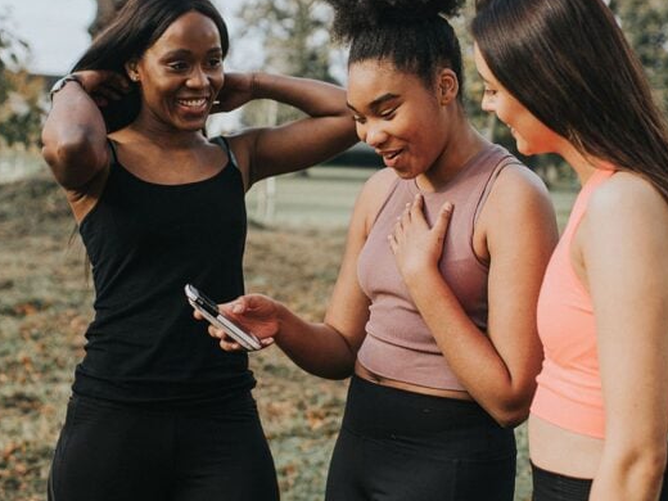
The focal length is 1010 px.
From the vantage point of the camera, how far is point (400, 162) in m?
2.28

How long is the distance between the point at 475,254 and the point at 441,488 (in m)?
0.51

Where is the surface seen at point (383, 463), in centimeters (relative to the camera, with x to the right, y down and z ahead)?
(11, 48, 228)

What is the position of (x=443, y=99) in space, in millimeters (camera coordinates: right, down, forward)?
(249, -342, 2303)

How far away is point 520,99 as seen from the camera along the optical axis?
1.81 metres

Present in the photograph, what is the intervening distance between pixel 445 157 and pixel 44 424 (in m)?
4.44

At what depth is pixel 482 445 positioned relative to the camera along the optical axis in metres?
2.22

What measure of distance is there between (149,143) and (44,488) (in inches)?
121

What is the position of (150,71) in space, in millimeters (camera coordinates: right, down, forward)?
(-469, -459, 2595)

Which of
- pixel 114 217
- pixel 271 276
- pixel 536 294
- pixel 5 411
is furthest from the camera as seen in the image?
pixel 271 276

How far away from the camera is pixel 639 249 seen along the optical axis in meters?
1.57

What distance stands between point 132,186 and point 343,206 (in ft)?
75.3

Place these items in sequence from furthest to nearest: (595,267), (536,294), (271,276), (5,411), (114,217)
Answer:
(271,276)
(5,411)
(114,217)
(536,294)
(595,267)

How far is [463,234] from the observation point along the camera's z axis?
2.20 metres

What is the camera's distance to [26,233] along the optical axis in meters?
13.8

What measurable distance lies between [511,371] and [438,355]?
178mm

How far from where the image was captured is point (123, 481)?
8.08ft

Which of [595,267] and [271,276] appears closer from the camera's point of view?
[595,267]

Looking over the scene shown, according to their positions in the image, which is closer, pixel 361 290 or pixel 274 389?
pixel 361 290

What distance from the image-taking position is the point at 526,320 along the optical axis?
2090 millimetres

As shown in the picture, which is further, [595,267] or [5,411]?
[5,411]

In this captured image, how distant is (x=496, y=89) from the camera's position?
1.88 m

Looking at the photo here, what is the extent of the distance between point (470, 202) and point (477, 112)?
11.5 metres
